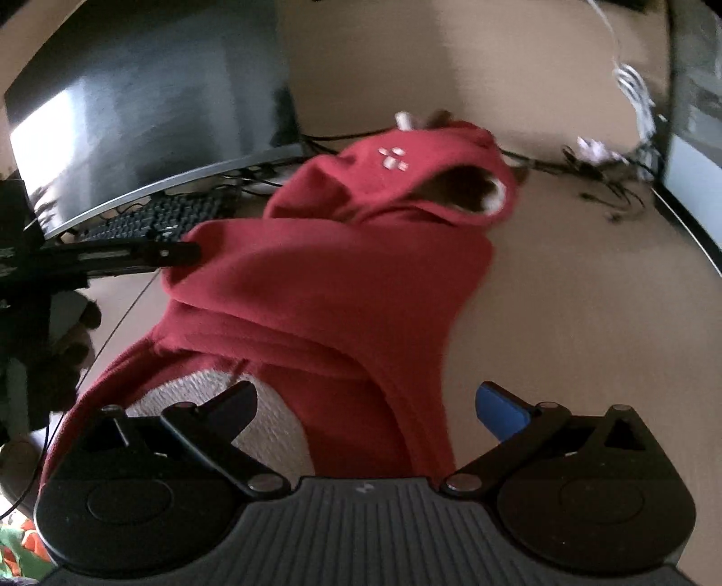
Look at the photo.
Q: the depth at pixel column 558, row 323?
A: Its depth is about 27.5 centimetres.
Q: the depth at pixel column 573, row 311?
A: Its depth is about 28.1 centimetres.
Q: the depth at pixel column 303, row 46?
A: Its depth is about 36.3 centimetres.
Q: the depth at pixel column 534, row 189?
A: Its depth is about 42.4 centimetres.
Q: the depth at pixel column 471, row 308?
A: Its depth is about 30.9 centimetres.
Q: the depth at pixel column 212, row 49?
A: Its depth is about 28.5 centimetres.
